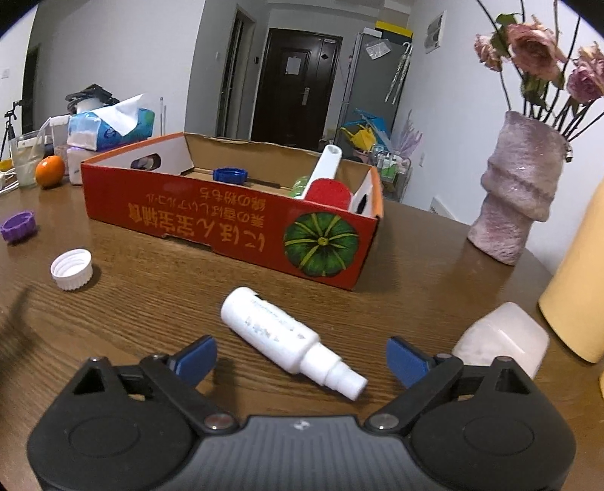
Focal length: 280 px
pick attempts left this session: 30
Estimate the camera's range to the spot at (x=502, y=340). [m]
0.157
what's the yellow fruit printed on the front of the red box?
The round thing printed on the front of the red box is green, not yellow.
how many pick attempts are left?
30 pick attempts
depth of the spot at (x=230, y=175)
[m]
0.389
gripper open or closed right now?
It's open, with a clear gap between the two blue-tipped fingers.
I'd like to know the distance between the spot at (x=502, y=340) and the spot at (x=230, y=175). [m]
0.389
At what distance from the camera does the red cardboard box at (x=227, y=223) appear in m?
0.228
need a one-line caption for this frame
A gripper reaches toward a small white bottle lying on a wooden table, with a red cardboard box and a vase of pink flowers behind it.
